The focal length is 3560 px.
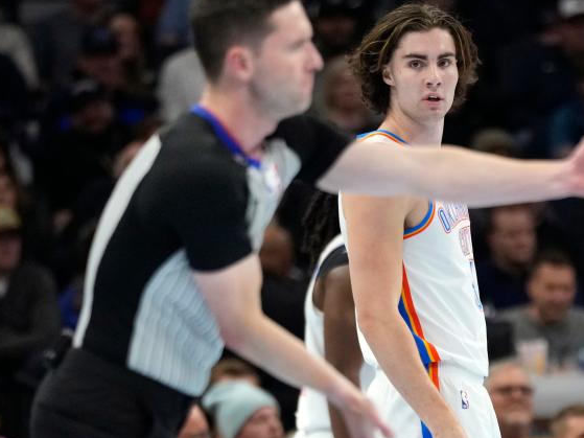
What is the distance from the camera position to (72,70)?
25.4 meters

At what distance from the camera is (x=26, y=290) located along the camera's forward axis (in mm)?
20921

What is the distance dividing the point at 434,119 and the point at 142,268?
99.1 inches

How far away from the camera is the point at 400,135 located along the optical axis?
1036 cm

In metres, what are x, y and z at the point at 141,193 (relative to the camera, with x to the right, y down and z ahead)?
(-0.33, -0.06, 7.90)

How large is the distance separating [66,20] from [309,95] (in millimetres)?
18843

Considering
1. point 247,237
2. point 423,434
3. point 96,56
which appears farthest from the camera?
point 96,56

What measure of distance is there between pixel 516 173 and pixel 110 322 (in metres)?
0.98

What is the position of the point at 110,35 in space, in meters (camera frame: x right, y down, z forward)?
(-1.28, -1.29, 25.01)

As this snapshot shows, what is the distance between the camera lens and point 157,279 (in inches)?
313

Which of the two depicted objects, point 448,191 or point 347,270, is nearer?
point 448,191

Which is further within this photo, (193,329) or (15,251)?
(15,251)

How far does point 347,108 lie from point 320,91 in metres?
1.03

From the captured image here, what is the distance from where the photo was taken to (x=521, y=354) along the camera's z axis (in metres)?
19.8

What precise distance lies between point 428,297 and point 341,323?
0.61 meters

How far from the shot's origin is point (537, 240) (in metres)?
23.2

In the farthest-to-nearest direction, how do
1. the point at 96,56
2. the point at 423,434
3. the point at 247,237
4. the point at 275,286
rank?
the point at 96,56 > the point at 275,286 > the point at 423,434 > the point at 247,237

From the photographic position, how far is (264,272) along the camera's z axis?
20220mm

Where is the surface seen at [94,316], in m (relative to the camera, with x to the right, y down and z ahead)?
(-0.45, 0.22, 8.10)

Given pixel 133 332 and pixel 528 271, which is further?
pixel 528 271

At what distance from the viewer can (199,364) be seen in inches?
321

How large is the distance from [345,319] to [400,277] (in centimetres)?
81

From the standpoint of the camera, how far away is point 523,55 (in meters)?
26.0
